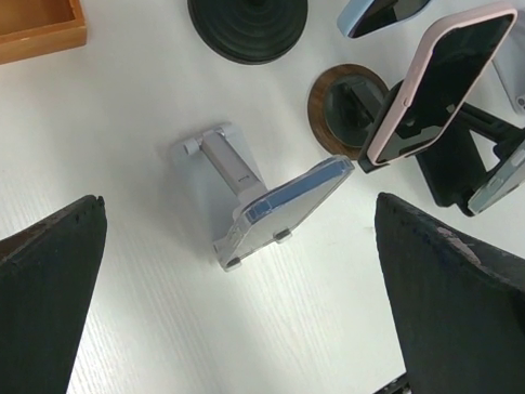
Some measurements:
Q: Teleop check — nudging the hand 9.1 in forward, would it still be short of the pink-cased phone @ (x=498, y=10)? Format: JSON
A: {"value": false}
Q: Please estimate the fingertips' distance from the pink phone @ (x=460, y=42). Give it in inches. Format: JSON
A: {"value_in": 9.1}
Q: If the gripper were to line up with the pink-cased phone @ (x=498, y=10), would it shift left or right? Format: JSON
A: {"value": "right"}
